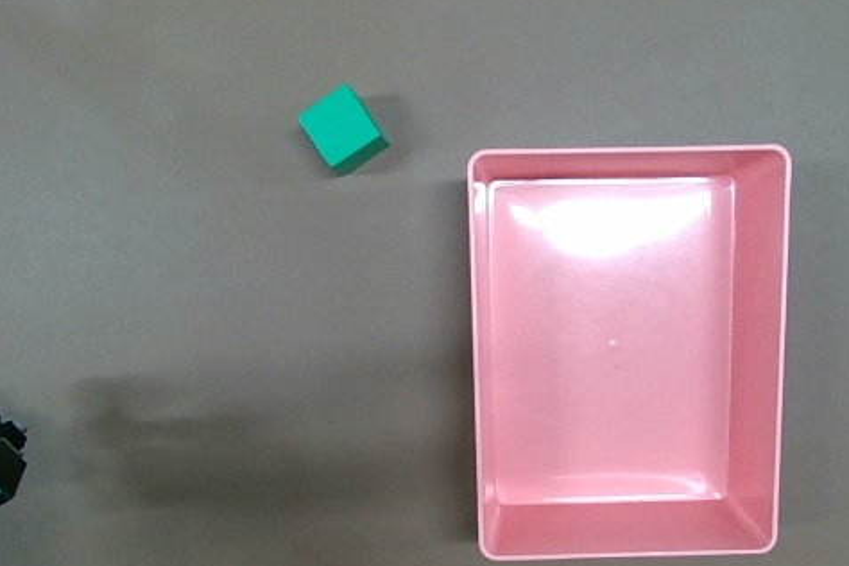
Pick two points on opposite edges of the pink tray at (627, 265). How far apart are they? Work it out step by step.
Real size ≈ 32.7 cm
Opposite edges: (628, 150), (636, 554)
Size in the image = √((636 − 628)² + (554 − 150)²) = 404 px
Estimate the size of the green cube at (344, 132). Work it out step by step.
Real size ≈ 5.9 cm
Opposite edges: (321, 99), (365, 162)
Size in the image = √((365 − 321)² + (162 − 99)²) = 77 px
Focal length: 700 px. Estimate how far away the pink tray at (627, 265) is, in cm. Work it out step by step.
Distance from the camera = focal length × real size / size in the image = 700 × 32.7 / 404 = 56.7 cm
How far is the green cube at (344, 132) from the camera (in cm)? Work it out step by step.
Distance from the camera = focal length × real size / size in the image = 700 × 5.9 / 77 = 53.6 cm
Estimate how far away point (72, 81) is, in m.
0.592
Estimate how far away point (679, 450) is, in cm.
65.0
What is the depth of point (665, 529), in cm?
60.6
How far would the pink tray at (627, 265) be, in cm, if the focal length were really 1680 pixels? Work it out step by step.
Distance from the camera = focal length × real size / size in the image = 1680 × 32.7 / 404 = 136.0 cm
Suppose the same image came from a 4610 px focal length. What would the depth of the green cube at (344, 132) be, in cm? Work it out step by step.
Distance from the camera = focal length × real size / size in the image = 4610 × 5.9 / 77 = 353.2 cm
